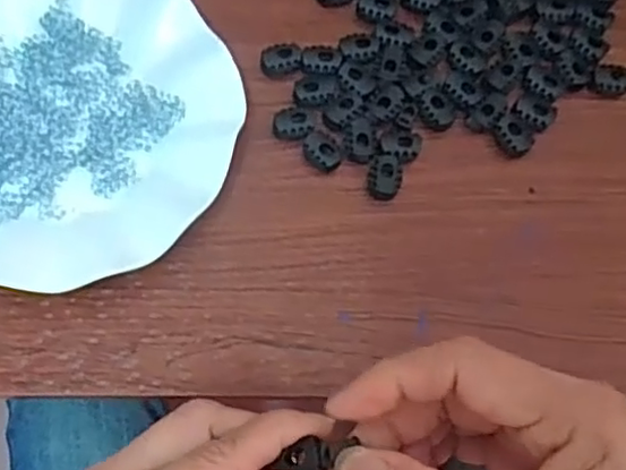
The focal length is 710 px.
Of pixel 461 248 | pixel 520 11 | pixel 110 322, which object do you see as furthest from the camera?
pixel 520 11

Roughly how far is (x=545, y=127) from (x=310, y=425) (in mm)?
237

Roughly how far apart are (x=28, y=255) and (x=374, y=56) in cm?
21.1

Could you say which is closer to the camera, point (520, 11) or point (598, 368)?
point (598, 368)

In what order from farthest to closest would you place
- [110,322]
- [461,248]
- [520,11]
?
[520,11], [461,248], [110,322]

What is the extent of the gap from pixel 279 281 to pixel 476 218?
10.9 cm

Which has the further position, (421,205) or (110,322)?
(421,205)

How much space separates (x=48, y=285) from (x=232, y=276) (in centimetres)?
9.2

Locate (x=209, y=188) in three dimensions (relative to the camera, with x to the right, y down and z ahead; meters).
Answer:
(-0.052, -0.023, 0.353)

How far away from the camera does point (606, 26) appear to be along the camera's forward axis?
1.407 feet

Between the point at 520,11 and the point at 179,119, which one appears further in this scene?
the point at 520,11

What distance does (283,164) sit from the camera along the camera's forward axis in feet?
1.27

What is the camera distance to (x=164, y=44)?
38.3cm

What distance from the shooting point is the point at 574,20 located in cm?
42.5

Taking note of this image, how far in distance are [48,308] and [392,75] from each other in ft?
0.72

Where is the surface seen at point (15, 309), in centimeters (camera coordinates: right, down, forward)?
(-14.9, 3.7, 33.8)

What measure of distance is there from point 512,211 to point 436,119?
0.205 ft

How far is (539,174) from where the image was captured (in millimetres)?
399

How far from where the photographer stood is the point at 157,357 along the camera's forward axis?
0.34 meters

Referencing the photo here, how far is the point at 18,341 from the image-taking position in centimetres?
33.3

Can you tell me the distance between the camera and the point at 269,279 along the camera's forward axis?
36.5cm

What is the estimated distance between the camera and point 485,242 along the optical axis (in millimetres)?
382

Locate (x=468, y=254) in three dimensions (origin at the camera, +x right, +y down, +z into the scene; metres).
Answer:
(0.078, 0.011, 0.379)
